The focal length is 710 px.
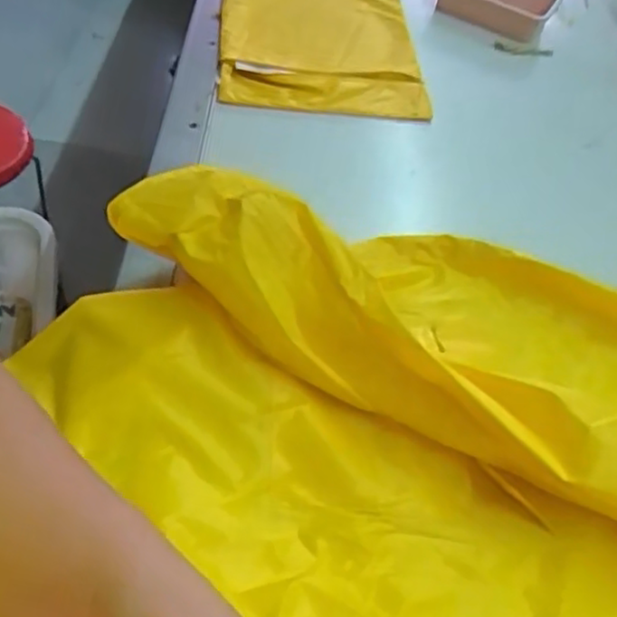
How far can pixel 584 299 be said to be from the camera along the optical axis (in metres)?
0.67

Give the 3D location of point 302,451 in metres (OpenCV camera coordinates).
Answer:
(-0.005, 0.104, 0.529)

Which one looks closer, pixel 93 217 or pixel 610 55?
pixel 610 55

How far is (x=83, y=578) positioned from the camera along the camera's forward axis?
0.22 metres

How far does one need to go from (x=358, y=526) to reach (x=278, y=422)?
0.09 metres

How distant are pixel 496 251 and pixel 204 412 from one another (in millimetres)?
330

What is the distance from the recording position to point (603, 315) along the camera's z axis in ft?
2.20

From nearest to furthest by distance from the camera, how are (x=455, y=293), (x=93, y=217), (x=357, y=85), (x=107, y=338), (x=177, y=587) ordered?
1. (x=177, y=587)
2. (x=107, y=338)
3. (x=455, y=293)
4. (x=357, y=85)
5. (x=93, y=217)

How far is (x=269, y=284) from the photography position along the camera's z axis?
0.54 meters

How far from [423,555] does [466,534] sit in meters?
0.04

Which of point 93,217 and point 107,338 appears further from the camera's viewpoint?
point 93,217

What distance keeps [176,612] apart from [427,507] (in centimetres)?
34.6

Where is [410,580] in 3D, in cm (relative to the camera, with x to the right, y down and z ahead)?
(6.7, 18.0, 49.3)

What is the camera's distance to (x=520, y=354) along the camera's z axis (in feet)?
2.15

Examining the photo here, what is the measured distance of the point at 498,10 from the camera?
108.7 centimetres

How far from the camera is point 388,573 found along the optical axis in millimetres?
493

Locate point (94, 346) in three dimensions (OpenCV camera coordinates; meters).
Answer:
(-0.172, 0.031, 0.561)

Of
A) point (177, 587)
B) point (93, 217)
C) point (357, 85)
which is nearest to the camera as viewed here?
point (177, 587)

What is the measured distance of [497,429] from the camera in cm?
50.9

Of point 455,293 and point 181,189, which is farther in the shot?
point 455,293

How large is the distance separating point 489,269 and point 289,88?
1.116 ft

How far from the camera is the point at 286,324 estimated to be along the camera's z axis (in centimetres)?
54.0
